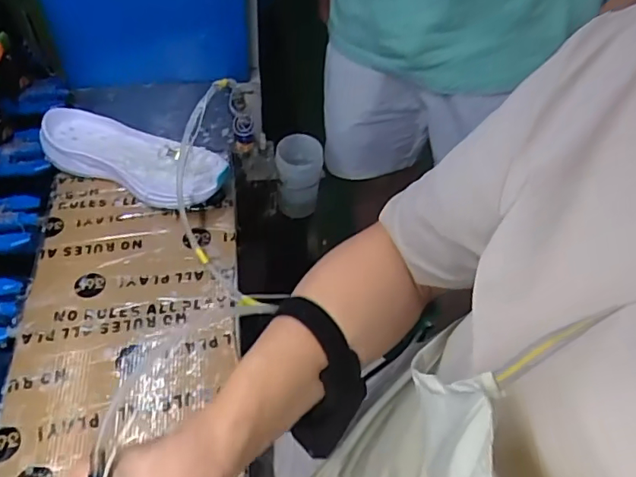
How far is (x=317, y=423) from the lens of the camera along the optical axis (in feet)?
1.33

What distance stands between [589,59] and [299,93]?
0.68 meters

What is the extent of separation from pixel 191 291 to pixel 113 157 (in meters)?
0.23

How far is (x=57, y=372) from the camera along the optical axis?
0.53 metres

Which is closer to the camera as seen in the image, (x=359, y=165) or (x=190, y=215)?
(x=190, y=215)

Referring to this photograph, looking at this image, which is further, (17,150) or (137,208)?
(17,150)

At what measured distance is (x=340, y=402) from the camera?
0.41 meters

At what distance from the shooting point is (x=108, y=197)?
687 millimetres

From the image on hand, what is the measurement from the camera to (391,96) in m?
0.88

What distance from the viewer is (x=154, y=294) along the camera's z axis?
59.4cm

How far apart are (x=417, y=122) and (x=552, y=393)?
74.9cm

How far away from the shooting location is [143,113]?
32.40 inches

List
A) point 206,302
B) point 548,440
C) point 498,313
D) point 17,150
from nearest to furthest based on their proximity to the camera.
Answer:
point 548,440
point 498,313
point 206,302
point 17,150

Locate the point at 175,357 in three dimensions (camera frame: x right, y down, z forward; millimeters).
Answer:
(-147, 123, 546)

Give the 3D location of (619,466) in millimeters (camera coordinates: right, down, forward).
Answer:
(128, 97, 239)

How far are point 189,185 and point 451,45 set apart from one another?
0.40 m

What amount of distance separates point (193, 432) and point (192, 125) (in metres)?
0.40

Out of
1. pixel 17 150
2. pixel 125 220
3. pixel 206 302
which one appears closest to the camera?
pixel 206 302

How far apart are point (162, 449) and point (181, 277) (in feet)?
1.07

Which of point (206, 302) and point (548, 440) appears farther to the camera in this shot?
point (206, 302)

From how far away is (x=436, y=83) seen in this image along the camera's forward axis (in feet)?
2.58

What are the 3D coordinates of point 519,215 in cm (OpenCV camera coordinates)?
(10.1, -1.2, 28.0)

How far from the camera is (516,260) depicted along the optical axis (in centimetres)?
28.4
